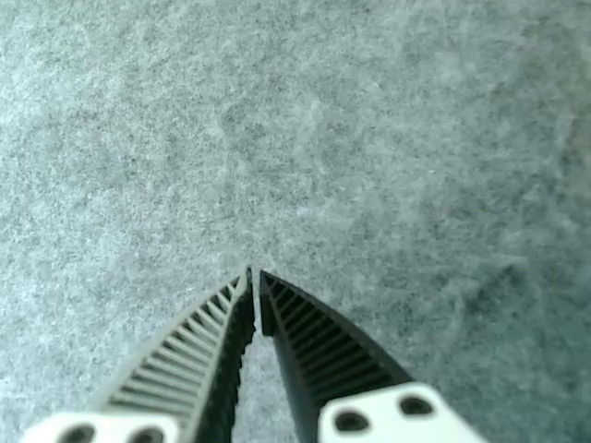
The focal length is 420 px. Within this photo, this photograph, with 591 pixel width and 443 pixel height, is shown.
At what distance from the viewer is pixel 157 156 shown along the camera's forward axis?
0.164 meters

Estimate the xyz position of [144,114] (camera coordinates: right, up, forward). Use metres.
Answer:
(-0.057, 0.042, 0.167)

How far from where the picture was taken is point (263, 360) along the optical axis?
14.6cm

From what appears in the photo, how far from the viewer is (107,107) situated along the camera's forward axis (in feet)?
0.561

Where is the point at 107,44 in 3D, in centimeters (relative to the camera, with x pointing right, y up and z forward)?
(-7.5, 7.3, 17.5)

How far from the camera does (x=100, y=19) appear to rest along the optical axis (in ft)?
0.578

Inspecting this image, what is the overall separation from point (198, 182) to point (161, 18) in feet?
0.227

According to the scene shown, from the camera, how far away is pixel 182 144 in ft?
0.532

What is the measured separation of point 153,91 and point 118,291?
80 mm

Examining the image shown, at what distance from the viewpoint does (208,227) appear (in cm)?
15.7

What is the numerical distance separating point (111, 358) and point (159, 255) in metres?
0.043

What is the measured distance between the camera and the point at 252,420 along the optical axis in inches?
5.78

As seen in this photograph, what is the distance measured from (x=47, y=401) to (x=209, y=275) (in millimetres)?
83

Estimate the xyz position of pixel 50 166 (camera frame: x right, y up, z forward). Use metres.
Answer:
(-0.098, 0.022, 0.175)

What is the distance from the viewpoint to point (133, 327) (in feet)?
0.524

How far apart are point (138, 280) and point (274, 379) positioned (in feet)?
0.210

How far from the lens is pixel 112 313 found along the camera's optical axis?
6.38 inches

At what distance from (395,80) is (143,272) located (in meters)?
0.117
